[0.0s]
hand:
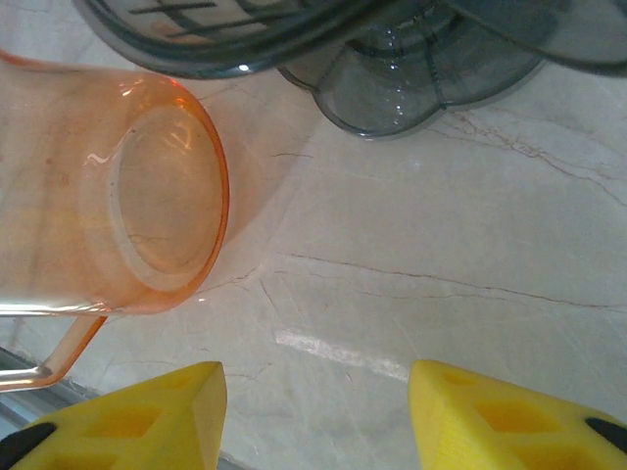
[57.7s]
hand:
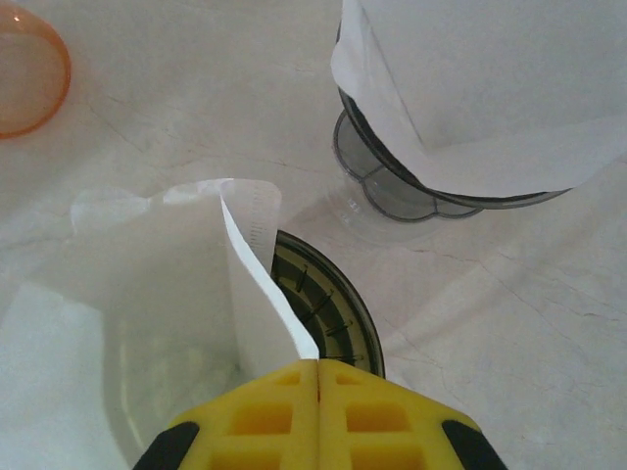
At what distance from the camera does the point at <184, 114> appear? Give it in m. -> Roughly 0.309 metres.
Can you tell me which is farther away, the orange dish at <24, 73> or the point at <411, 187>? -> The orange dish at <24, 73>.
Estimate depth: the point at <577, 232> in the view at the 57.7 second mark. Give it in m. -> Roughly 0.301 metres.
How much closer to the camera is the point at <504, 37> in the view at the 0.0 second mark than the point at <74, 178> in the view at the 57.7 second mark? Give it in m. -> 0.196 metres.
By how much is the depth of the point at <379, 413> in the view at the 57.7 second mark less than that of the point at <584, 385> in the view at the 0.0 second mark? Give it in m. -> 0.031 metres.
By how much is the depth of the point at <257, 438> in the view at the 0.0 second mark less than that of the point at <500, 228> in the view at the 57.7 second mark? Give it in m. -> 0.143 metres.
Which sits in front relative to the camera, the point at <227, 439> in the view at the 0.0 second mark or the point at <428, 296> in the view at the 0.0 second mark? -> The point at <428, 296> in the view at the 0.0 second mark.
